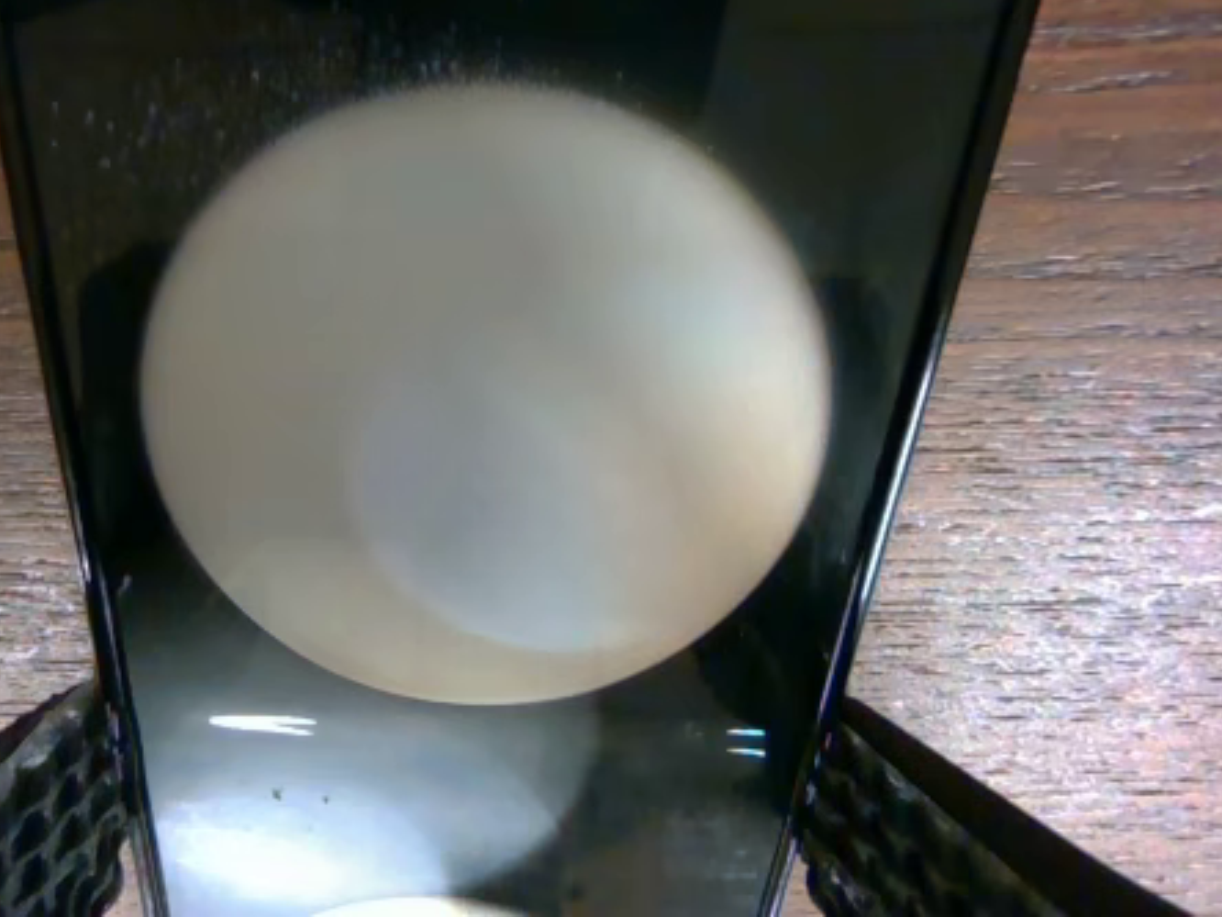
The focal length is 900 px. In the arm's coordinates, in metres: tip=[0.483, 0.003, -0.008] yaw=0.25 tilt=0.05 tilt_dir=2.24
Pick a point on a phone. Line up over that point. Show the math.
Phone: pixel (810, 45)
Where the gripper would land: (477, 739)
Offset right in the image ≈ 0.024 m
Offset up in the image ≈ 0.069 m
Image right, in the arm's axes = (cos(yaw), sin(yaw)) = (cos(0.25), sin(0.25)) = (0.969, 0.247)
Image up, in the arm's axes = (-sin(yaw), cos(yaw)) = (-0.247, 0.969)
Move = offset right * image right + offset up * image up = 0.024 * (0.969, 0.247) + 0.069 * (-0.247, 0.969) = (0.006, 0.073) m
Target = tip + move = (0.483, 0.003) + (0.006, 0.073) = (0.489, 0.076) m
Distance to move = sqrt(0.006^2 + 0.073^2) = 0.073 m
Lined up already (within 0.02 m)? 0.073 >= 0.02, so no
